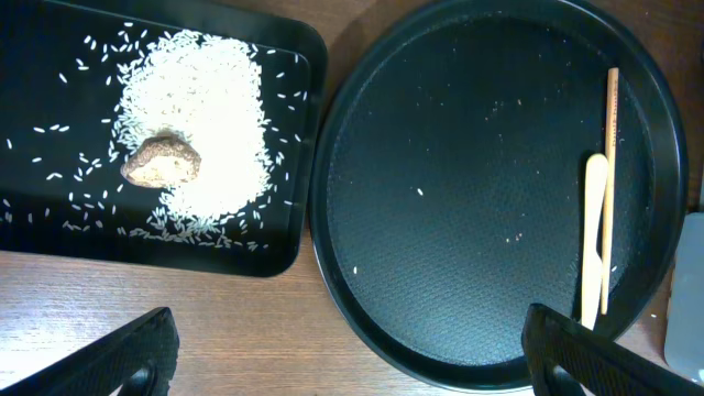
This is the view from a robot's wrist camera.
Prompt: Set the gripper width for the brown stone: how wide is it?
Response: 3.8 centimeters

